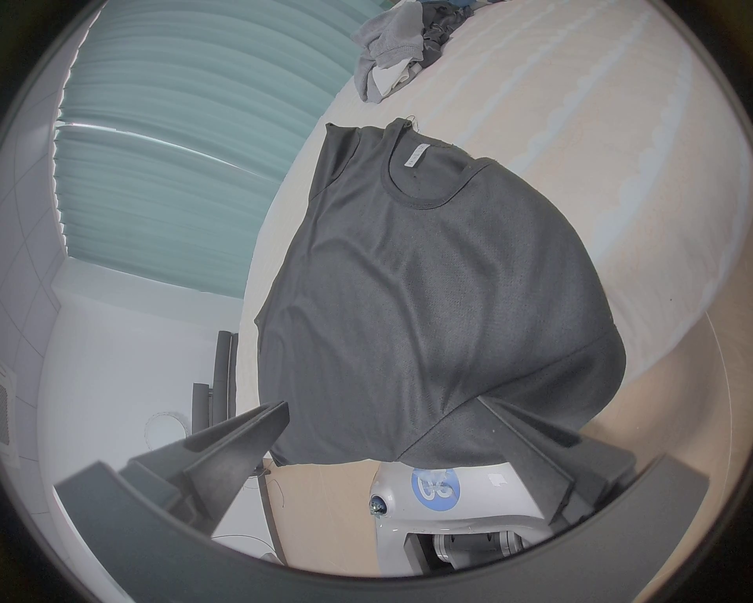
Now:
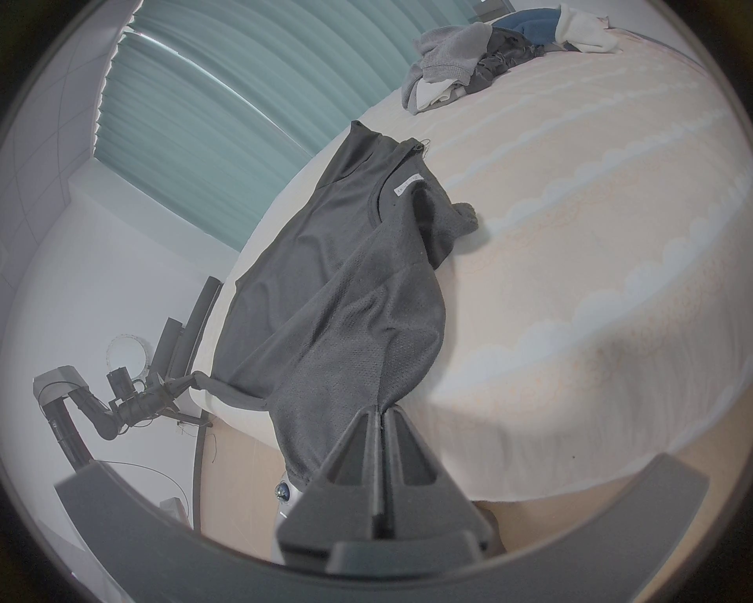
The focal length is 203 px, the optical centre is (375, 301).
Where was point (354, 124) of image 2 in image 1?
[329, 126]
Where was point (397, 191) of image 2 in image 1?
[408, 164]
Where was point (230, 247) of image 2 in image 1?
[229, 296]
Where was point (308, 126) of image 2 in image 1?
[265, 156]
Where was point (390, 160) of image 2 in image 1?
[384, 144]
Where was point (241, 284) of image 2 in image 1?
[261, 320]
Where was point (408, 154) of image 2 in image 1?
[400, 132]
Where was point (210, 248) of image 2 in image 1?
[210, 304]
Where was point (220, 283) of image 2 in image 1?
[232, 333]
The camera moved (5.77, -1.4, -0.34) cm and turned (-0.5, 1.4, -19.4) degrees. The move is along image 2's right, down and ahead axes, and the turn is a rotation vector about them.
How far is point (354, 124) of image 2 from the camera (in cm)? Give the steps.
Match in image 1: (329, 126)
Lens distortion: too large to triangulate
Depth ≈ 29.3 cm
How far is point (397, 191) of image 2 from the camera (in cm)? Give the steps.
Match in image 1: (408, 164)
Lens distortion: too large to triangulate
Depth ≈ 20.1 cm
